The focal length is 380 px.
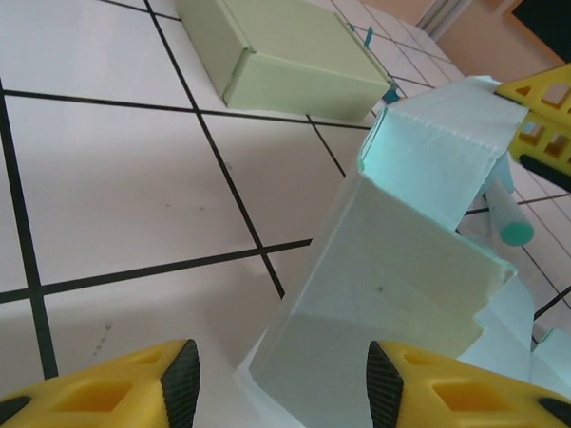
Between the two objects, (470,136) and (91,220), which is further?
(91,220)

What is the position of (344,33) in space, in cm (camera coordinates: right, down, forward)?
(5.2, -16.0, 33.7)

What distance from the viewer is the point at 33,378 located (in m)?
0.113

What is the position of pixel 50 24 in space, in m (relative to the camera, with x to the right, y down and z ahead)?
(-0.132, -0.107, 0.209)

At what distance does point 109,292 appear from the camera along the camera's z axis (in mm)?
140

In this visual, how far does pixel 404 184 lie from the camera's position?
0.397 ft

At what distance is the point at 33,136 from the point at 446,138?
0.546 feet

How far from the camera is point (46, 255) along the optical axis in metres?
0.136

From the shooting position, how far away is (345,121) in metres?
0.327

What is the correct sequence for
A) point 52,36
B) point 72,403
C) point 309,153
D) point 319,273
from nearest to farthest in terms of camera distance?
point 72,403 < point 319,273 < point 52,36 < point 309,153

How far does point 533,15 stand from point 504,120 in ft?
2.237

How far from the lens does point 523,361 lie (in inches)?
10.04

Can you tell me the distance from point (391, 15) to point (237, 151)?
0.628 m

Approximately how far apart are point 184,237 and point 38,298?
0.063 meters

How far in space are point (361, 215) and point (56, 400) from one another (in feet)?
0.239

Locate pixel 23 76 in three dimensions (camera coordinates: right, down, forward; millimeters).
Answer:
(-126, -66, 178)

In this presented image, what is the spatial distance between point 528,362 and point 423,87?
37.2cm

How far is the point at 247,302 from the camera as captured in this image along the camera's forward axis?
0.557 ft

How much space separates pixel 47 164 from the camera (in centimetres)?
15.7

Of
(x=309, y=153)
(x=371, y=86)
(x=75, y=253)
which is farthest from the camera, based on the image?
(x=371, y=86)

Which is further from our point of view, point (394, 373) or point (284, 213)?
point (284, 213)

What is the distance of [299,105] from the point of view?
28.5 centimetres
